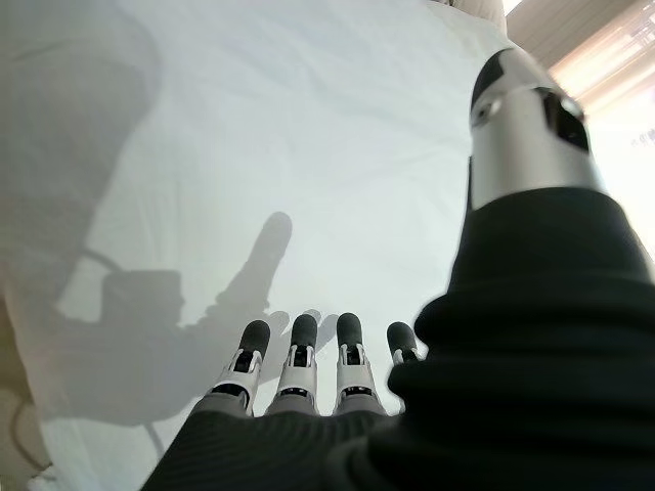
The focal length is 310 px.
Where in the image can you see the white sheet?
(255, 132)

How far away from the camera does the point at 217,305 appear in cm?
18.9

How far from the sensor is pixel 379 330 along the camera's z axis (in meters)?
0.23

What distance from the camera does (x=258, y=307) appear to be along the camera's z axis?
0.20m

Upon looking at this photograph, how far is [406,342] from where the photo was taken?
0.435 feet

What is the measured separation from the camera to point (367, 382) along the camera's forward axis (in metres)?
0.11
